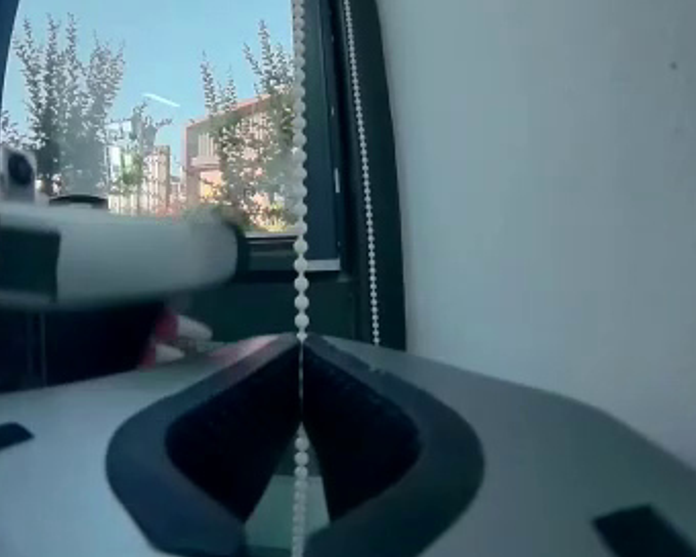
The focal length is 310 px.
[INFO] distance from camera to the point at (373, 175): 234 millimeters
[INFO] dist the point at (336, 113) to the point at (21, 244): 264 millimeters
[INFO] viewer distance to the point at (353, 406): 92 millimeters
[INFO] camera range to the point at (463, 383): 83 millimeters
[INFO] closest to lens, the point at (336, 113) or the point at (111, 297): the point at (111, 297)
